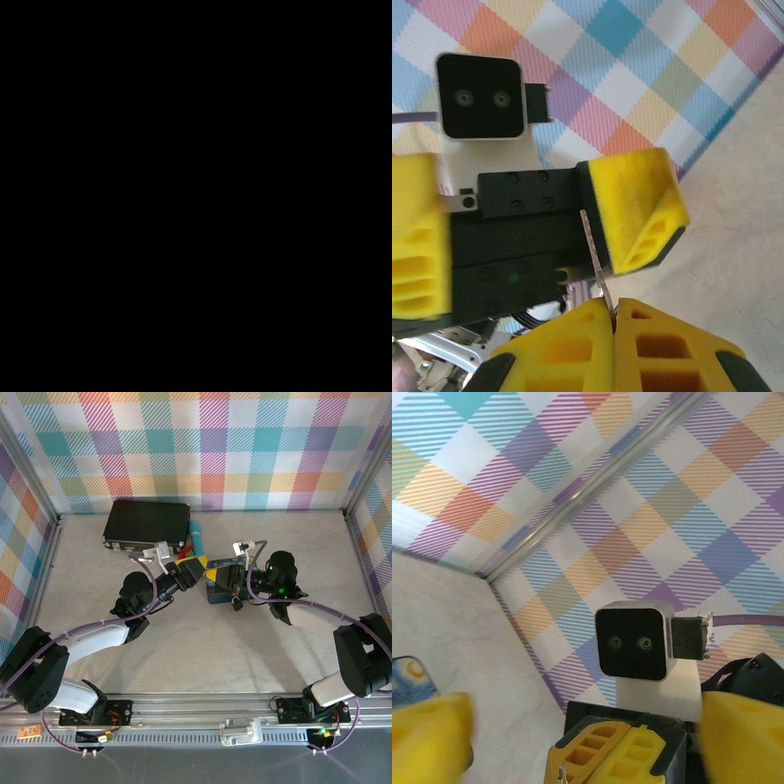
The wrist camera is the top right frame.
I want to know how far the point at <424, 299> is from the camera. That's 4.1 inches.
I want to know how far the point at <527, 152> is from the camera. That's 7.2 inches.
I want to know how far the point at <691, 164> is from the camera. That's 29.2 inches.
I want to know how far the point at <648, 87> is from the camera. That's 27.0 inches.
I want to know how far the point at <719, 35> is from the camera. That's 26.3 inches.
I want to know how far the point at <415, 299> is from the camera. That's 4.0 inches.
